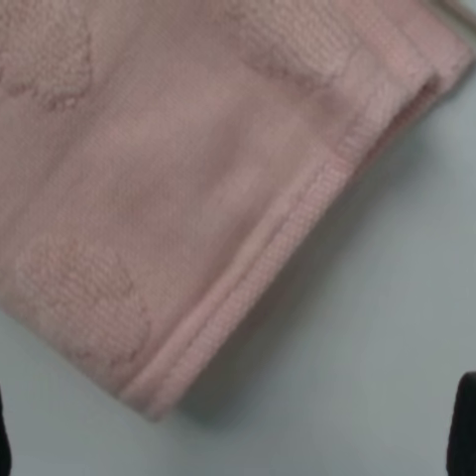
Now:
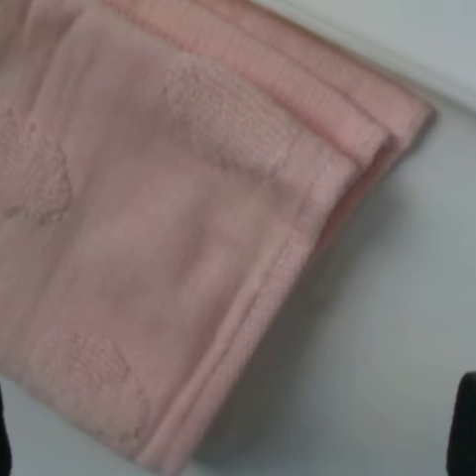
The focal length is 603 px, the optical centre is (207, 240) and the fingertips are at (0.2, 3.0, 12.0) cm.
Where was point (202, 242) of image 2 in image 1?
[233, 153]
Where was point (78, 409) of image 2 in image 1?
[66, 324]
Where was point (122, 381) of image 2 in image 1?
[124, 296]
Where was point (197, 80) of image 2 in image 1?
out of view
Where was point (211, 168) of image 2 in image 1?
[254, 74]
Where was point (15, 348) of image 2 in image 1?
out of view
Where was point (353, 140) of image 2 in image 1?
[402, 70]
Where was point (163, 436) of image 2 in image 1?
[162, 363]
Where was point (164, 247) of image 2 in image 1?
[189, 154]
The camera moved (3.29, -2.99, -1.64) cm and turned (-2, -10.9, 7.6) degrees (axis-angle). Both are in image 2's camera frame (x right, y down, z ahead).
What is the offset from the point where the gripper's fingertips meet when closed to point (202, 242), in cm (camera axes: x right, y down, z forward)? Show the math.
Same point in image 1: (233, 153)
Lens distortion: small
Without the rotation = (233, 153) rotated by (2, 10.9, -7.6) degrees = (337, 118)
Shift in x = 337 − 202 = 135 px
Pixels from centre = 337 − 207 = 130 px
Depth = (focal length × move right − pixels from centre × move ahead) / shift = (603 × 3.29 − 130 × (-1.64)) / 135 = (1983.87 − (-213.2)) / 135 = 2197.07 / 135 = 16.3 cm
Right of the camera = (x − centre x) × depth / focal length = (202 − 207) × 16.3 / 603 = -0.1 cm
Down from the camera = (y − centre y) × depth / focal length = (242 − 240) × 16.3 / 603 = 0.1 cm
Offset = (right, down, depth) − fingertips = (-0.1, 0.1, 16.3) − (0.2, 3.0, 12.0) = (-0.3, -2.9, 4.3) cm
If I closed now, would that point be between the fingertips? no
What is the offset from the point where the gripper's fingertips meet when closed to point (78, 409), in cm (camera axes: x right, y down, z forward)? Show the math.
Same point in image 1: (66, 324)
Lens distortion: small
Without the rotation = (66, 324) rotated by (2, 10.9, -7.6) degrees = (194, 311)
Shift in x = 194 − 78 = 116 px
Pixels from centre = 194 − 207 = -13 px
Depth = (focal length × move right − pixels from centre × move ahead) / shift = (603 × 3.29 − (-13) × (-1.64)) / 116 = (1983.87 − 21.32) / 116 = 1962.55 / 116 = 16.9 cm
Right of the camera = (x − centre x) × depth / focal length = (78 − 207) × 16.9 / 603 = -3.6 cm
Down from the camera = (y − centre y) × depth / focal length = (409 − 240) × 16.9 / 603 = 4.7 cm
Offset = (right, down, depth) − fingertips = (-3.6, 4.7, 16.9) − (0.2, 3.0, 12.0) = (-3.8, 1.7, 4.9) cm
If I closed now, would that point be between the fingertips? no
